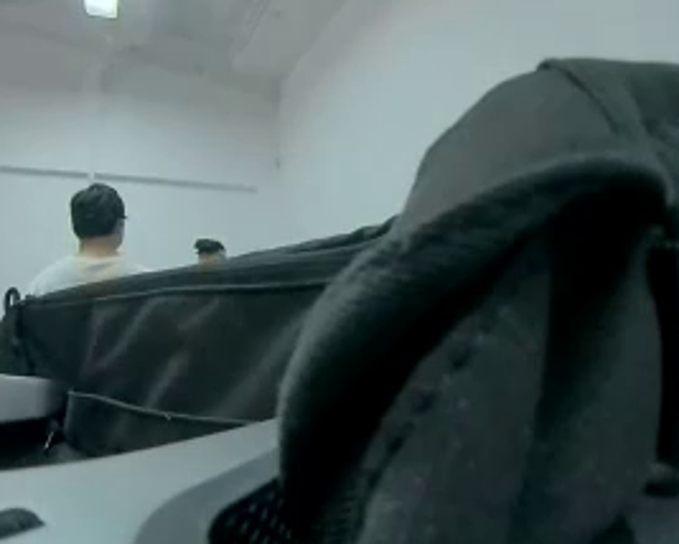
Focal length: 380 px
What is the distance between the camera and the surface at (275, 21)?
Options: 4.58 m | 9.25 m | 18.67 m | 2.27 m
2.27 m
Relative to the camera, is the surface at (217, 179) farther off than the surface at (67, 232)?
Options: No | Yes
Yes
So how far is the surface at (158, 247) from the surface at (275, 21)?
Options: 1.72 m | 2.54 m | 1.17 m | 3.74 m
1.72 m
Range to the surface at (100, 52)?
Options: 3.57 m | 2.43 m
2.43 m
I'm checking: the surface at (100, 54) further than 1 m from the camera?
Options: No | Yes
Yes
So how far is the surface at (217, 179) from the surface at (100, 52)?
Options: 0.74 m | 1.34 m
1.34 m
For this image, determine the depth of the surface at (158, 247).
Options: 2.59 m | 1.79 m
2.59 m
Let me know the depth of the surface at (230, 214).
Options: 2.83 m | 6.13 m | 28.80 m | 13.29 m
2.83 m
